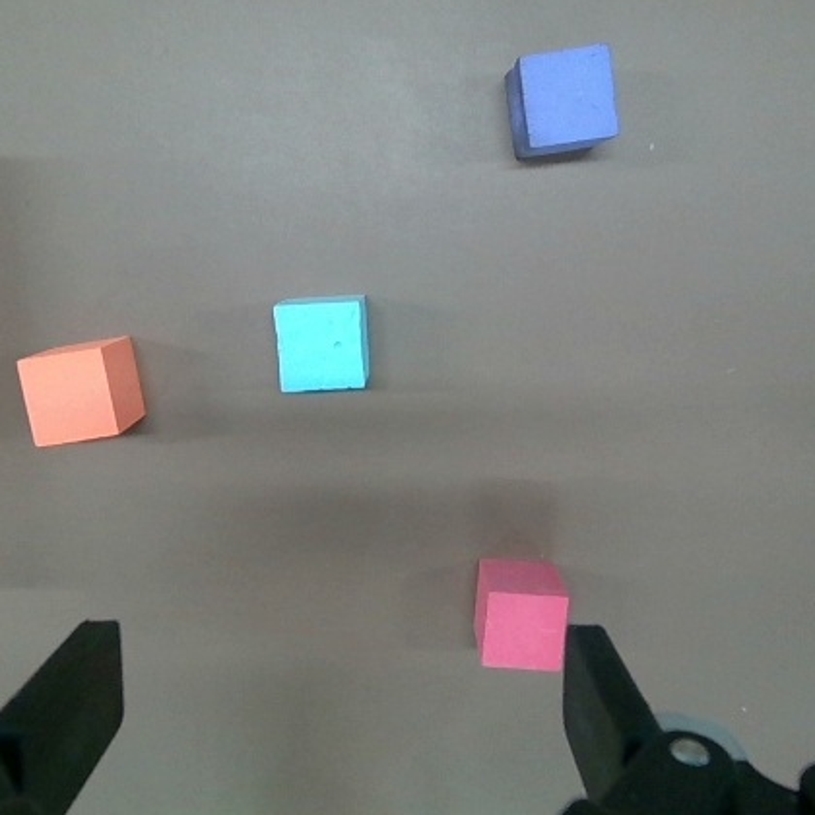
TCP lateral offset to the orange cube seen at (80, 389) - 8 in left.
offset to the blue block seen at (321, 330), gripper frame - 2 in left, 2 in up and 14 in forward.
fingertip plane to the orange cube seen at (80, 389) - 14 in.
